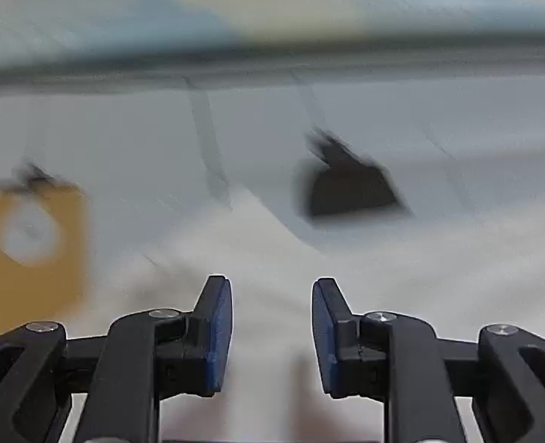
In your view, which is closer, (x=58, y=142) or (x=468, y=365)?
(x=468, y=365)

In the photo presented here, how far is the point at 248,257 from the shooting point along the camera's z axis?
26.4 centimetres

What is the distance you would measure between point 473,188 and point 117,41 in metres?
0.237

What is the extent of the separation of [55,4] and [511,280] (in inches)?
13.76

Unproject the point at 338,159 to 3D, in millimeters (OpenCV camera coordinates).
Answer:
(37, -35, 311)

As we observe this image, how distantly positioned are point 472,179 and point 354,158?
71mm

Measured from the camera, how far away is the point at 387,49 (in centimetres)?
38.5

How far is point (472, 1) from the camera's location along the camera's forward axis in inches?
16.40

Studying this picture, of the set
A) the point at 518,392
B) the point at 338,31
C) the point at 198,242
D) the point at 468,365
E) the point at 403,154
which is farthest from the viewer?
the point at 338,31

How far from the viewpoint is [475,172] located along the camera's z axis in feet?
1.035

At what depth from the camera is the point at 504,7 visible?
41.7 centimetres

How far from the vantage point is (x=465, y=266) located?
0.898ft

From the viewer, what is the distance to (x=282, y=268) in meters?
0.262

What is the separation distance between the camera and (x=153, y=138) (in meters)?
0.303

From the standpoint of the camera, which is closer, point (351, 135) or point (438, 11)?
point (351, 135)

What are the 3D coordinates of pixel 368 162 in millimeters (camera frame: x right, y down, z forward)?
(54, -33, 311)

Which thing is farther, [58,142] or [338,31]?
[338,31]

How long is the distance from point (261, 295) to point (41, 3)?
0.274m

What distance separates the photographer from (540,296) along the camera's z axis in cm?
26.6

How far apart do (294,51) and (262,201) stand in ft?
0.439

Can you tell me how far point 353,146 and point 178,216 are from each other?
0.365 feet

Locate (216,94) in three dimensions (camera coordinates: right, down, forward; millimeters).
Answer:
(-34, -77, 332)

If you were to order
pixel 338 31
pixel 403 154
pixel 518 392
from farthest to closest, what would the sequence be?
pixel 338 31 → pixel 403 154 → pixel 518 392
